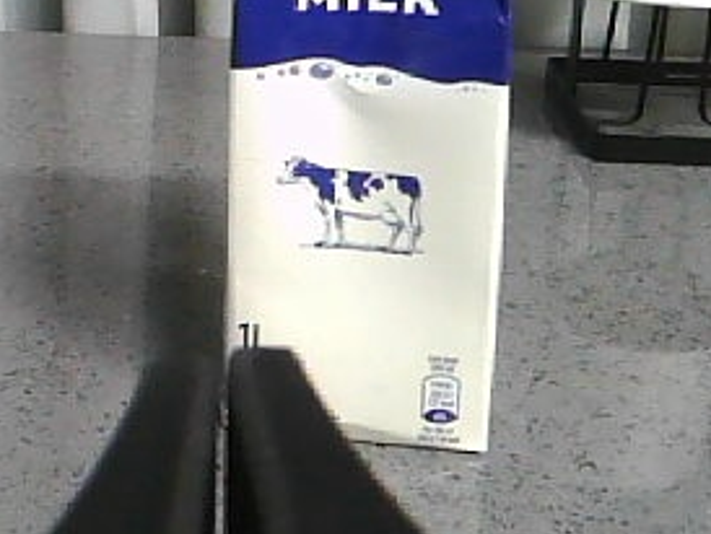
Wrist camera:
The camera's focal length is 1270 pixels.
(1) is the spot at pixel column 219, row 309 further away than 55 centimetres from cam
Solution: nope
(2) is the milk @ column 367, row 66 further away than 60 centimetres from cam
Solution: nope
(3) is the spot at pixel column 598, row 307 further away than 24 centimetres from cam
Solution: yep
